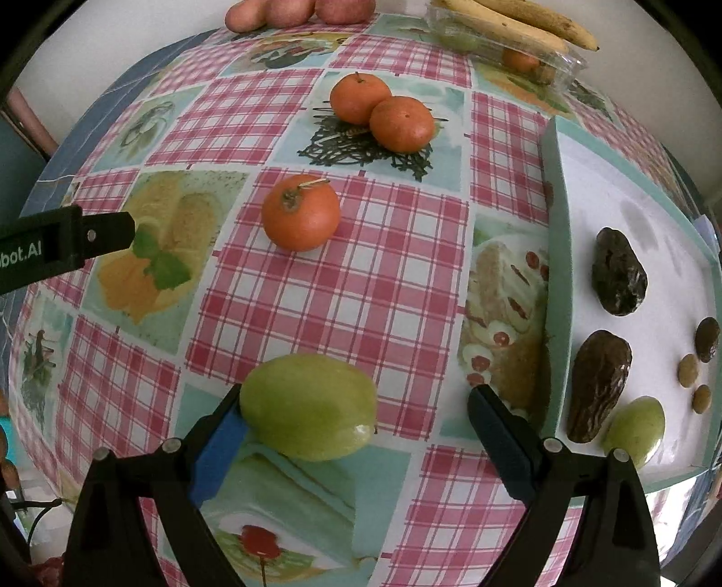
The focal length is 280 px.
Give me the range from the camera to the tablecloth near column 352, row 289. In mm, please. A rough figure will do.
Answer:
125 millimeters
what depth is the spot at column 425, row 297 at
In mm, please. A rough figure will do.
Answer:
124 millimeters
How much distance separates the camera from the green fruit near column 309, row 406 in mm? A rough figure will do.
Answer:
81 millimeters
The tray near column 554, row 289 — depth in mm? A rough figure will do.
Answer:
113 millimeters
How far does the spot at column 242, row 211 lie from the point of view of this shot in mm? A rough figure will do.
Answer:
139 millimeters
How long would a straight line from the green fruit near column 309, row 406 to the tablecloth near column 352, row 289 be in mm? A rough figure will do.
Answer:
59 millimeters
How far does the camera sit from the spot at column 474, row 148 in mm? A rough figure will do.
Answer:
153 millimeters
